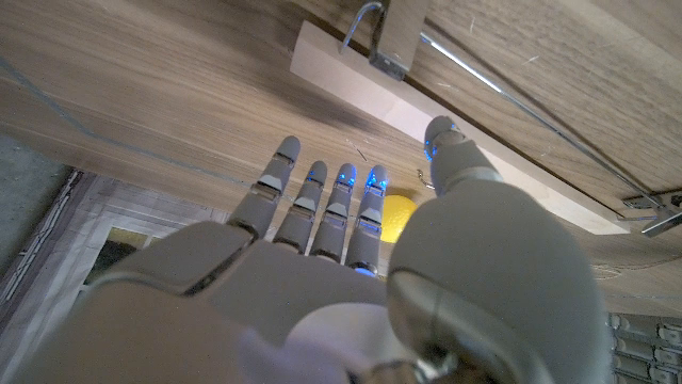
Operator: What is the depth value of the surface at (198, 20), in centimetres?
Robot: About 15.6 centimetres.
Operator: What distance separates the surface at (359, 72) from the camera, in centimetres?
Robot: 14.8 centimetres, roughly.
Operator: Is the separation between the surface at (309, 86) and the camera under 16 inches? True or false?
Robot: true
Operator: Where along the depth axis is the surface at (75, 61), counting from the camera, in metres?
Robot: The surface at (75, 61) sits about 0.217 metres away.
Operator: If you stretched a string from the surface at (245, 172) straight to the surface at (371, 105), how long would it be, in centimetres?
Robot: They're about 26.1 centimetres apart.
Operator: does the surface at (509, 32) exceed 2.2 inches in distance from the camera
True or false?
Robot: true
